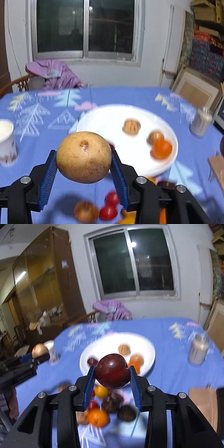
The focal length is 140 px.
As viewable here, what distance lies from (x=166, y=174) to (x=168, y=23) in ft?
5.10

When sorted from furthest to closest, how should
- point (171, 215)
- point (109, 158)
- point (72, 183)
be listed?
point (72, 183)
point (109, 158)
point (171, 215)

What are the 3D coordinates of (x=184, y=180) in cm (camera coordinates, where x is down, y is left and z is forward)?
(15.0, -17.7, 26.5)

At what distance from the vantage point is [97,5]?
1.11m

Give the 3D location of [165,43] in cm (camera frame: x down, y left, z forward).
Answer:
(-75.3, -63.1, 135.3)

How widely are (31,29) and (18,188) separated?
4.917 ft

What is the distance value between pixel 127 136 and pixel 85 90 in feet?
0.98

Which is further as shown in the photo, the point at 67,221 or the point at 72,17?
the point at 72,17

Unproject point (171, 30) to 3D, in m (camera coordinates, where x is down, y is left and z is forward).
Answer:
(-0.888, -0.703, 1.248)

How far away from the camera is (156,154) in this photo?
291 mm

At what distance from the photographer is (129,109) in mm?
434

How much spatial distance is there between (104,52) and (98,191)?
4.596 ft

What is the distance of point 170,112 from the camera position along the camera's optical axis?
0.52 m

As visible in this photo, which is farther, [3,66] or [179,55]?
[179,55]

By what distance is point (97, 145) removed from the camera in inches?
3.93

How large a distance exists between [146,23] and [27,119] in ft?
4.63

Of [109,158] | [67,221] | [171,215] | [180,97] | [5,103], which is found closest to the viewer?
[171,215]

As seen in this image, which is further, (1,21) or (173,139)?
(1,21)

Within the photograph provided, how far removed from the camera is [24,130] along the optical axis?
12.88 inches

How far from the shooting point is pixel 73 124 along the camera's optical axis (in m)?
0.38

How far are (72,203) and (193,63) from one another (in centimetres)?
177.8

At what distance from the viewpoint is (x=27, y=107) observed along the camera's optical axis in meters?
0.42

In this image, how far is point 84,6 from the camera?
1.08m
